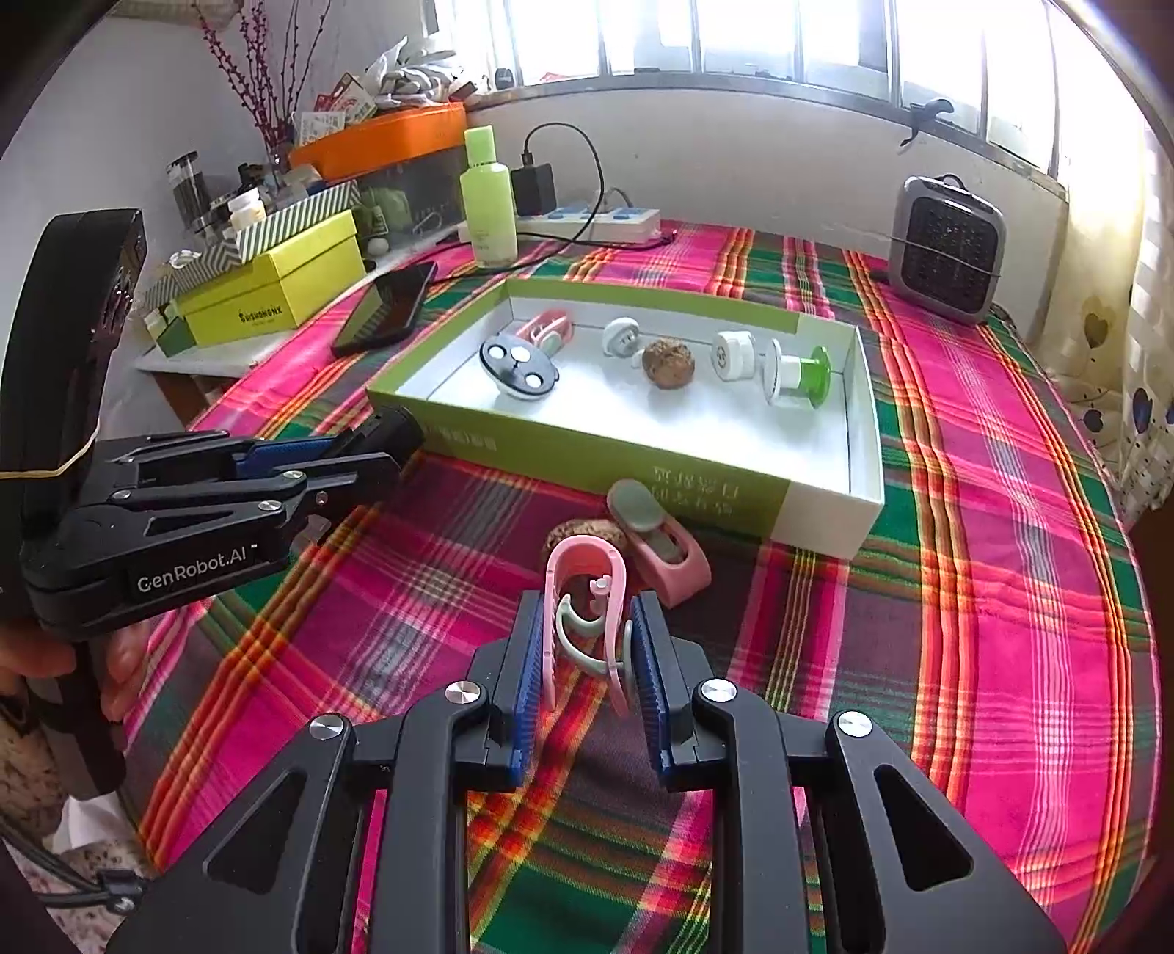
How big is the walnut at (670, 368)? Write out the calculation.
Real span: about 2.8 cm
Edges: (656, 340), (680, 387)
Span in the image = sqrt((680 - 656)^2 + (387 - 340)^2) = 53 px
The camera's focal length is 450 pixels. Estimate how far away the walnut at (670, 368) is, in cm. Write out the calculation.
Distance = focal length * real span / span in the image = 450 * 2.8 / 53 = 23.8 cm
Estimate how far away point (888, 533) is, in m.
0.167
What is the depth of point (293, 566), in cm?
18.7
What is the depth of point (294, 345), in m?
0.372
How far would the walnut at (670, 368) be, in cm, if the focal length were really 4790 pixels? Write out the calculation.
Distance = focal length * real span / span in the image = 4790 * 2.8 / 53 = 253.1 cm
